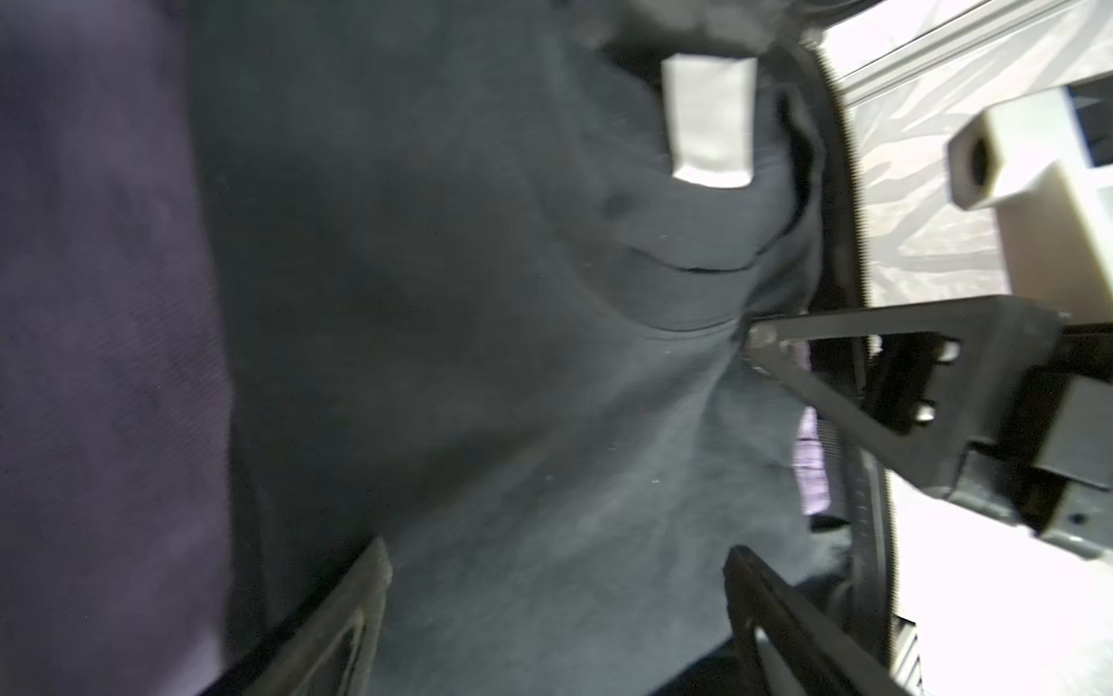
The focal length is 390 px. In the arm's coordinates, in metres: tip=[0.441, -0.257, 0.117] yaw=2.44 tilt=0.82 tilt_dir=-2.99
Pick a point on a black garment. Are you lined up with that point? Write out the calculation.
Black garment: at (488, 296)
Spot straight below the gripper: (506, 545)
Error right in the picture ~ -0.011 m
Error up in the picture ~ 0.065 m
Picture right, in the arm's axes = (cos(yaw), sin(yaw)) = (cos(2.44), sin(2.44)) = (-0.764, 0.645)
Picture up, in the arm's axes = (-sin(yaw), cos(yaw)) = (-0.645, -0.764)
Move = error right * picture right + error up * picture up = -0.011 * (-0.764, 0.645) + 0.065 * (-0.645, -0.764) = (-0.034, -0.057) m
Goal = tip + move = (0.441, -0.257) + (-0.034, -0.057) = (0.407, -0.314) m
Length of the move = sqrt((-0.034)**2 + (-0.057)**2) = 0.066 m
Lined up (within 0.02 m)? 0.066 >= 0.02, so no
